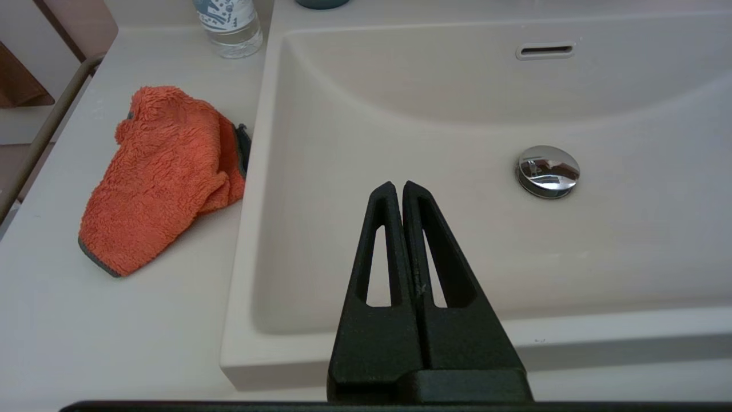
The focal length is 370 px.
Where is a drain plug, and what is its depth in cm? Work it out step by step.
Pixel: (548, 171)
Edge pixels: (517, 162), (577, 182)
Size in the image = √((577 - 517)² + (182 - 162)²) = 63 px
Real size ≈ 6.6 cm
Distance = focal length · real size / size in the image = 370 · 6.6 / 63 = 38.8 cm
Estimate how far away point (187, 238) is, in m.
0.323
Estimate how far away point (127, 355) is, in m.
0.271
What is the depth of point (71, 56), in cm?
53.3
